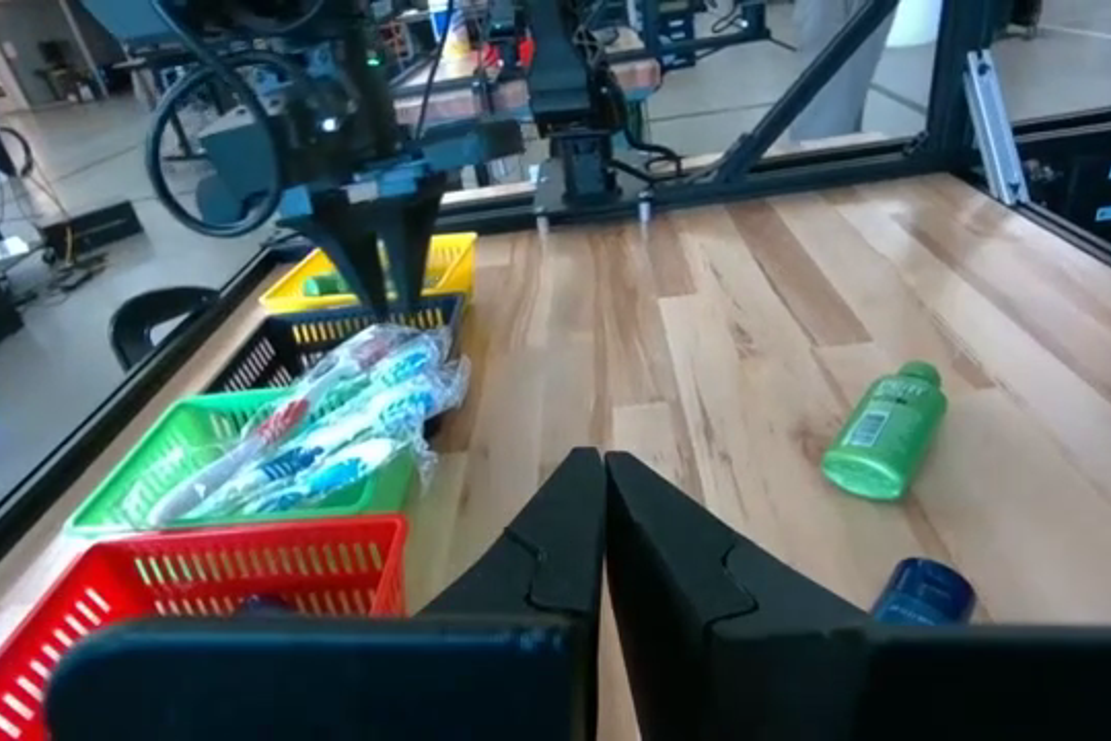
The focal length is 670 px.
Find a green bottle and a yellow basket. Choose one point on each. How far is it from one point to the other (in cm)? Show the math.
Green bottle: at (877, 451), depth ≈ 31.2 cm
Yellow basket: at (447, 278), depth ≈ 50.3 cm
Gap across the image ≈ 25.3 cm
Depth gap = 50.3 - 31.2 = 19.1 cm
Total distance = sqrt(gap across the image^2 + depth gap^2) = sqrt(25.3^2 + 19.1^2) = 31.7 cm
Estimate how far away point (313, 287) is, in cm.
51.1
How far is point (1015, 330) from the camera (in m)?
0.42
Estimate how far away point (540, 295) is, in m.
0.58
